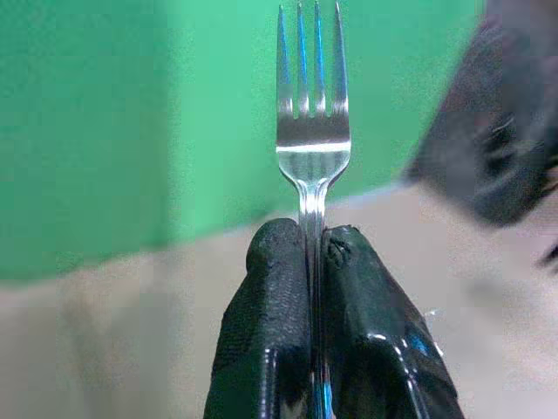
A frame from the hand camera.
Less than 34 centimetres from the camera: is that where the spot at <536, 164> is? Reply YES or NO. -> NO.
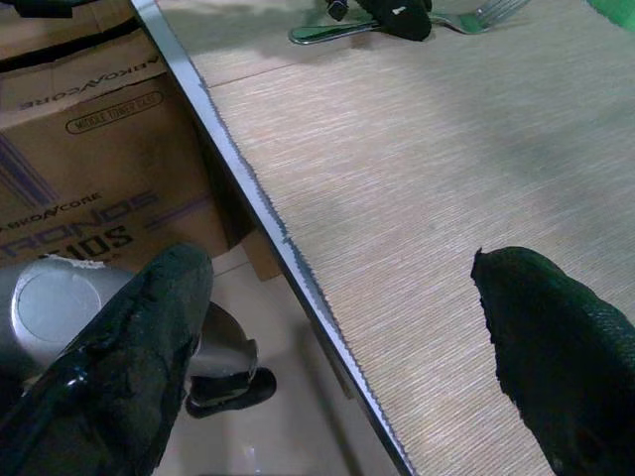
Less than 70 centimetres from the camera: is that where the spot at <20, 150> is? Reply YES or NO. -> YES.
